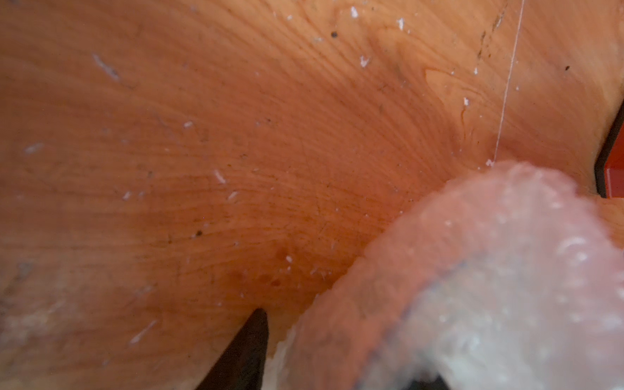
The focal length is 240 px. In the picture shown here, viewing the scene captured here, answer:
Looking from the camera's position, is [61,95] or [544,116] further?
[544,116]

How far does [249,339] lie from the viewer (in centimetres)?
7.8

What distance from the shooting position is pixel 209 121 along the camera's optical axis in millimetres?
77

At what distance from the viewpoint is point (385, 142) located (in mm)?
114

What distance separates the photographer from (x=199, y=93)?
7.5 centimetres

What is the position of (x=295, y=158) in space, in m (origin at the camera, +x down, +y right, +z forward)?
(-0.014, -0.006, 0.093)

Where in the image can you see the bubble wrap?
(490,293)

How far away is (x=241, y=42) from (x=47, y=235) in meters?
0.07

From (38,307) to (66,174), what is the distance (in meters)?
0.03

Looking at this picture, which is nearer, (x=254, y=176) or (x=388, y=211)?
(x=254, y=176)

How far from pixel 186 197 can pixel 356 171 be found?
0.228 feet

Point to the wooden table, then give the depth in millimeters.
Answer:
(197, 129), 76 millimeters

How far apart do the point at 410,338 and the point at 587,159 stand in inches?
13.08

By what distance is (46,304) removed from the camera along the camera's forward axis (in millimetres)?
66

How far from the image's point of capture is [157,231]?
76 mm

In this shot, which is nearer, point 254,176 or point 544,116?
point 254,176

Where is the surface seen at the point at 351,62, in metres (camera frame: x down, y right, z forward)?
(-0.053, 0.017, 0.098)

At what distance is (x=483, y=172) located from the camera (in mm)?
158

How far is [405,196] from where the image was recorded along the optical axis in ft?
0.41
